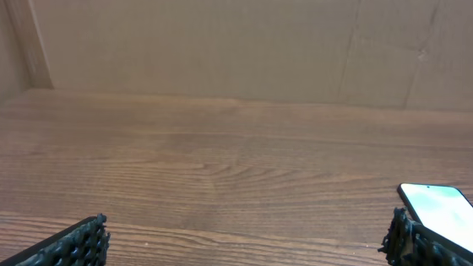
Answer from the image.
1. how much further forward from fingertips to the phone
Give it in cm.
approx. 18.5 cm
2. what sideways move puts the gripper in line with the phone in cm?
right 24.2 cm
